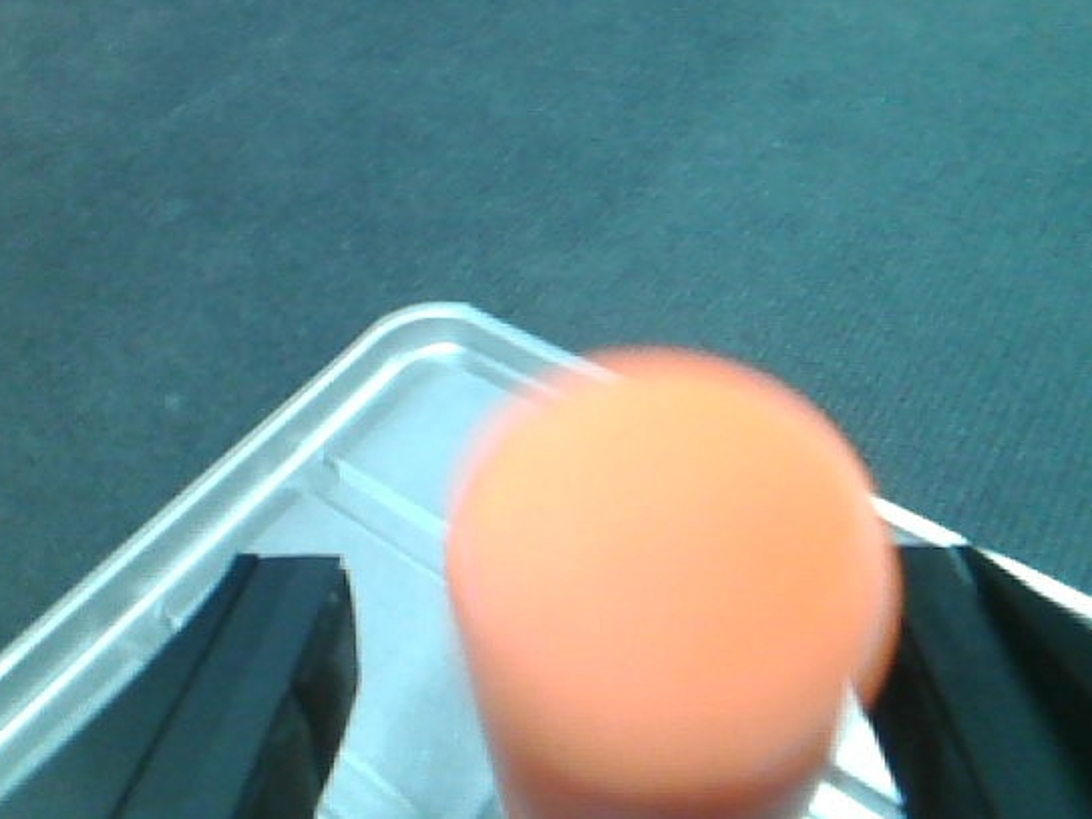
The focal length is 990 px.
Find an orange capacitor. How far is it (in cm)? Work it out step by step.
Position in the image: (674, 582)
Endpoints: (453, 603), (897, 603)
Size in the image = 897 - 453 = 444 px
Actual size: about 3.7 cm
Depth = focal length * actual size / size in the image = 990 * 3.7 / 444 = 8.2 cm
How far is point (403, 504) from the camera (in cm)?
19.9
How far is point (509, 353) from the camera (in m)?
0.227
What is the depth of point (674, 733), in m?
0.076
